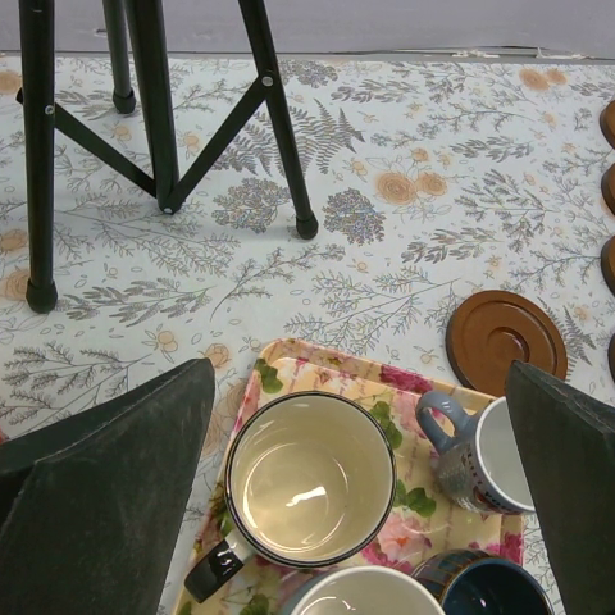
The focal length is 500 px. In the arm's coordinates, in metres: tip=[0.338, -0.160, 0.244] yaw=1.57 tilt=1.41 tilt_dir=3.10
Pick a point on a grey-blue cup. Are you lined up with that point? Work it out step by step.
Grey-blue cup: at (479, 470)
Where the gripper would land, going straight down: (273, 497)
Error right in the picture ≈ 0.107 m
Error up in the picture ≈ 0.007 m
Picture right, in the arm's axes = (cos(yaw), sin(yaw)) = (cos(1.57), sin(1.57)) = (0.001, 1.000)
Picture up, in the arm's axes = (-sin(yaw), cos(yaw)) = (-1.000, 0.001)
Move = error right * picture right + error up * picture up = 0.107 * (0.001, 1.000) + 0.007 * (-1.000, 0.001) = (-0.007, 0.107) m
Target = tip + move = (0.338, -0.160) + (-0.007, 0.107) = (0.331, -0.053) m
Distance to move = sqrt((-0.007)^2 + 0.107^2) = 0.107 m
Lined up (within 0.02 m)? 0.107 >= 0.02, so no
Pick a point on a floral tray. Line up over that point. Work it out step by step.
Floral tray: at (424, 525)
Where the gripper would land, going straight down: (273, 497)
Error right in the picture ≈ 0.107 m
Error up in the picture ≈ -0.012 m
Picture right, in the arm's axes = (cos(yaw), sin(yaw)) = (cos(1.57), sin(1.57)) = (0.001, 1.000)
Picture up, in the arm's axes = (-sin(yaw), cos(yaw)) = (-1.000, 0.001)
Move = error right * picture right + error up * picture up = 0.107 * (0.001, 1.000) + (-0.012) * (-1.000, 0.001) = (0.012, 0.107) m
Target = tip + move = (0.338, -0.160) + (0.012, 0.107) = (0.350, -0.053) m
Distance to move = sqrt(0.012^2 + 0.107^2) = 0.108 m
Lined up before the move (within 0.02 m)? 0.108 >= 0.02, so no
